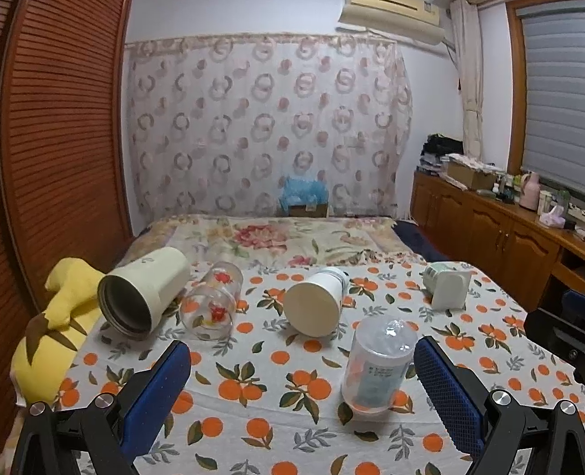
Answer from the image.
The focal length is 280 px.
Prompt: What's the range from the camera to the white square container @ (447, 283)?
Response: 35.7 cm, roughly.

Prompt: What's the range from the camera to the surface at (184, 201)?
Response: 215.8 cm, roughly.

Prompt: What's the range from the camera to the white striped paper cup @ (315, 301)?
Response: 30.7 cm, roughly.

Prompt: What's the range from the camera to the orange-print cloth @ (285, 432)?
Response: 19.9 cm, roughly.

Prompt: What's the range from the camera to the cream tumbler @ (142, 292)?
Response: 27.5 cm, roughly.

Prompt: What's the range from the camera to the surface at (460, 180)?
Response: 167.3 cm, roughly.

